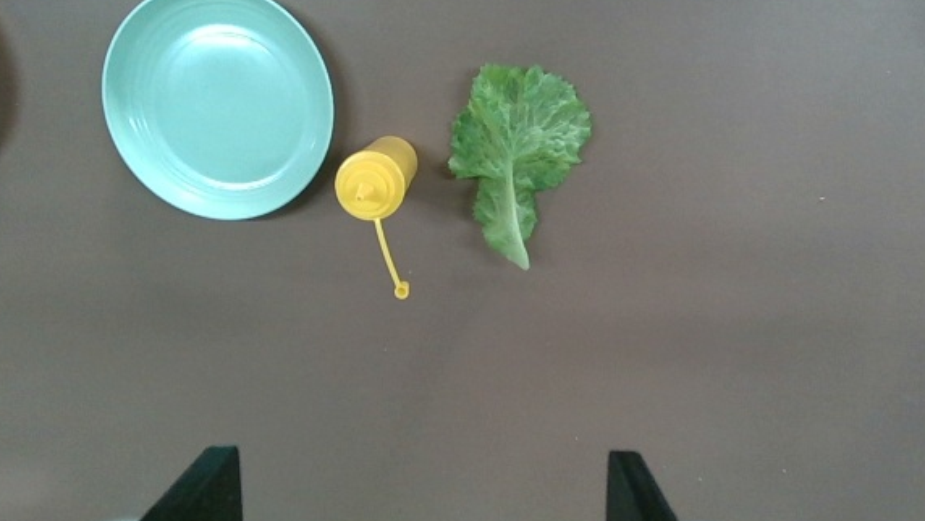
Left/right offset of the green lettuce leaf with respect to the end effector? 2.3 inches right
What's the approach distance from the fingertips to the green lettuce leaf? 15.3 inches
Say how far the tool tip is from the yellow squeeze bottle. 10.8 inches
